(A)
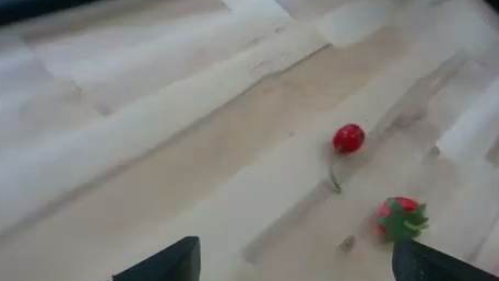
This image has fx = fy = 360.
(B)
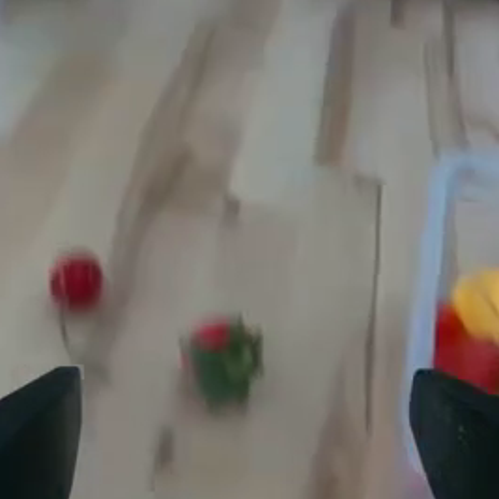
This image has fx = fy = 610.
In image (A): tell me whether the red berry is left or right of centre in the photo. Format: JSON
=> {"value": "right"}
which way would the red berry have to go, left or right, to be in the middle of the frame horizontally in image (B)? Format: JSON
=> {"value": "right"}
